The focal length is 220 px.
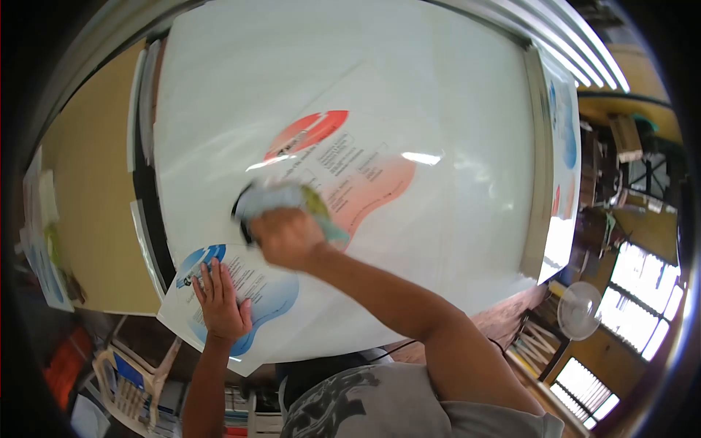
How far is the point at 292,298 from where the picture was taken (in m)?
0.404

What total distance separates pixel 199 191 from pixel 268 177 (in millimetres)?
146

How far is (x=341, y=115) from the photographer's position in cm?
33.6

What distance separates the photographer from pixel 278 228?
0.304 metres

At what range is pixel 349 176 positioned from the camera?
0.368 metres

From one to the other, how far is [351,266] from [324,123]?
23.1 centimetres

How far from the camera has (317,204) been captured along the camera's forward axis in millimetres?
364

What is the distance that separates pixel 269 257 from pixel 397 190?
0.813 ft

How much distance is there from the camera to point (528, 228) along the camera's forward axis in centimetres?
51.6

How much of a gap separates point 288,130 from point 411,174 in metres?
0.229

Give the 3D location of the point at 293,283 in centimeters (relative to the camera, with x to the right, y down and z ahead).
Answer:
(-11.4, 9.9, 40.0)

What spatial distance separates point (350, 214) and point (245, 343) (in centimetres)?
36.5

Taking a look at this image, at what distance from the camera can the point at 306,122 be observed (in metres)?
0.326

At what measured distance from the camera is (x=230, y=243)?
34.9 centimetres

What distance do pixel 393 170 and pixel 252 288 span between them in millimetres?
336

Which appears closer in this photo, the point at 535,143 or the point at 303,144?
the point at 303,144

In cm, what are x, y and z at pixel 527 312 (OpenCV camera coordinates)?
(215.5, 102.1, 202.5)

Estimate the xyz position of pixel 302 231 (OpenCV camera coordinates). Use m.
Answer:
(-0.074, 0.001, 0.319)

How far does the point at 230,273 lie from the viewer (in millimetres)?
363
